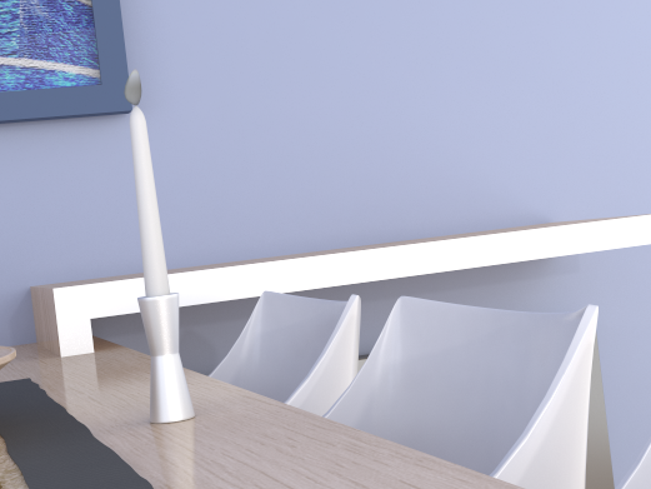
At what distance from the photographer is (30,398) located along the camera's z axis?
53.6 inches

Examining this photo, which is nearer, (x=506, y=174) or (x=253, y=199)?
(x=253, y=199)

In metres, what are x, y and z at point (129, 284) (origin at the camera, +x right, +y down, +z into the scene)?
(-0.35, 0.07, 1.98)

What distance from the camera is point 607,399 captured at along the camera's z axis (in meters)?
2.85

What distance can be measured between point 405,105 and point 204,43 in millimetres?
513

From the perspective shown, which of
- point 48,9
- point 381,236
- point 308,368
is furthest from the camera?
point 381,236

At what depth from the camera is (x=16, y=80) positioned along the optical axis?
231 cm

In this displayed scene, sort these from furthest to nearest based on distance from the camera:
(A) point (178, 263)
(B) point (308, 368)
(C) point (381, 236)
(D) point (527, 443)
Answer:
(C) point (381, 236)
(A) point (178, 263)
(B) point (308, 368)
(D) point (527, 443)

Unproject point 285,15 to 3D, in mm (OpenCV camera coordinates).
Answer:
(-94, -534, 2587)

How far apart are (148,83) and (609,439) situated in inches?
57.4

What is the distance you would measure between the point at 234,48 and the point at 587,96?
935mm

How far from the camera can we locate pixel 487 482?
698mm

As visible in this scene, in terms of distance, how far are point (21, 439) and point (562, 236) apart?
148cm

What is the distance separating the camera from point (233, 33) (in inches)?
100

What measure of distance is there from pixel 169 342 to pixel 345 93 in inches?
64.2

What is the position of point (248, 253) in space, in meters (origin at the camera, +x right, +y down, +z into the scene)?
(-0.18, 0.02, 2.54)

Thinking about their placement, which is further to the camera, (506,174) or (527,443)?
(506,174)

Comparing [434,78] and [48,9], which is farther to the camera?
[434,78]

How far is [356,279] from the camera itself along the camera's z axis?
2133 millimetres

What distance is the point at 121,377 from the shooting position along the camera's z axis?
152 centimetres

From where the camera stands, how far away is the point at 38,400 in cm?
133

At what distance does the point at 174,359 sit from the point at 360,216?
1584mm

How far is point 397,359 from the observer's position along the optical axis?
1.40m
